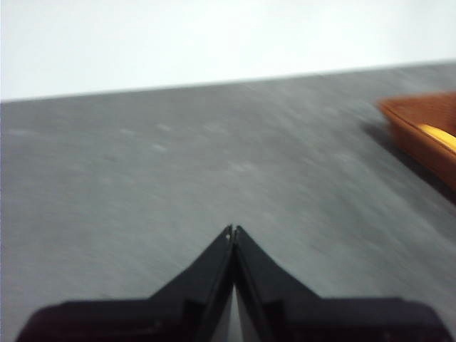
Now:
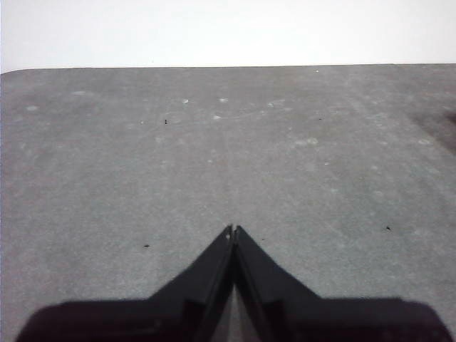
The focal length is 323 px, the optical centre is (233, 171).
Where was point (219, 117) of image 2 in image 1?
[162, 148]
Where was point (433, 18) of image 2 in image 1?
[347, 30]
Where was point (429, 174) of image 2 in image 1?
[346, 189]
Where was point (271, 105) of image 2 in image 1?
[208, 128]
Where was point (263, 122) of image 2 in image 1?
[205, 150]
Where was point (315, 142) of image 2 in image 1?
[253, 166]
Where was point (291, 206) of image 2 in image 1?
hidden
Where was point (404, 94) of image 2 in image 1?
[326, 106]
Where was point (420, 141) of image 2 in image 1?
[339, 156]
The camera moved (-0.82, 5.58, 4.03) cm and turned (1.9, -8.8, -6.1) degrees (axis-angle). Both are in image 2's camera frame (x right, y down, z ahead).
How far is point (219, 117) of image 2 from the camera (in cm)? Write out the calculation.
Match in image 1: (162, 148)
Lens distortion: small
Corrected for the turn = (162, 148) rotated by (-1.9, 8.8, 6.1) degrees = (215, 154)
Parallax in y = 154 - 117 = 37 px
Pixels from centre = 154 - 171 = -17 px
Depth = (focal length * move down - pixels from centre * move ahead) / parallax = (323 * 5.58 - (-17) * 4.03) / 37 = (1802.34 - (-68.51)) / 37 = 1870.85 / 37 = 50.6 cm
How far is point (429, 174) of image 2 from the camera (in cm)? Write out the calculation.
Match in image 1: (346, 189)
Lens distortion: small
Corrected for the turn = (346, 189) rotated by (-1.9, 8.8, 6.1) degrees = (402, 217)
Parallax in y = 217 - 174 = 43 px
Pixels from centre = 217 - 171 = 46 px
Depth = (focal length * move down - pixels from centre * move ahead) / parallax = (323 * 5.58 - 46 * 4.03) / 43 = (1802.34 - 185.38) / 43 = 1616.96 / 43 = 37.6 cm
